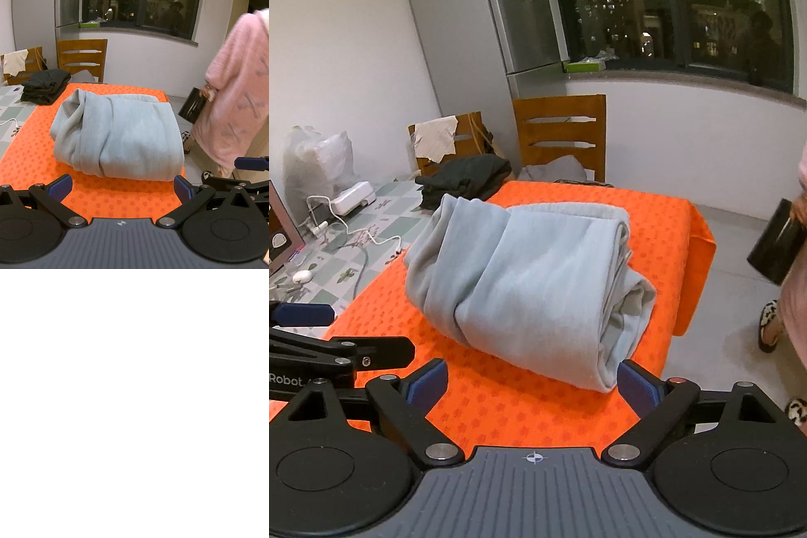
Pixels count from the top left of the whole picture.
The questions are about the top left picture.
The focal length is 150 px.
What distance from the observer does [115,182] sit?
31.7cm

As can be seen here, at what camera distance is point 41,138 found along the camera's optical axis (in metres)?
0.405

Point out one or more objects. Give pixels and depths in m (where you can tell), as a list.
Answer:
- wooden chair (82, 56): 1.072 m
- orange cloth (29, 157): 0.349 m
- light blue garment (120, 136)
- pink robe (247, 93): 0.766 m

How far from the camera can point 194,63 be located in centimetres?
179.0

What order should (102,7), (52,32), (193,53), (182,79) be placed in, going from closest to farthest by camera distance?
(52,32) → (102,7) → (193,53) → (182,79)

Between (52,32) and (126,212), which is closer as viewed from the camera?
(126,212)

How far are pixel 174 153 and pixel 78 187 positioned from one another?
20.3 centimetres

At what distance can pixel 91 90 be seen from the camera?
0.639 metres

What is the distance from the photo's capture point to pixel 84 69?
113.2 cm

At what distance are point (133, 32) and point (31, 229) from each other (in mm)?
1915

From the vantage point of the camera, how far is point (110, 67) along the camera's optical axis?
1.793m

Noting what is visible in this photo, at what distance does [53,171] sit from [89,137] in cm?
16.5

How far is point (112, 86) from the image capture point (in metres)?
0.688

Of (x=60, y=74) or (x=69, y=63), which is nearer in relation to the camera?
(x=60, y=74)

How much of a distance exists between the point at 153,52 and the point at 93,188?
1814 millimetres

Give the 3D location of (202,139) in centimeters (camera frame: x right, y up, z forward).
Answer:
(57.2, -3.8, 121.3)

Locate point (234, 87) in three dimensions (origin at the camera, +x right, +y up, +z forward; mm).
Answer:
(650, 302, 818)

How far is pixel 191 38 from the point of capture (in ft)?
5.318
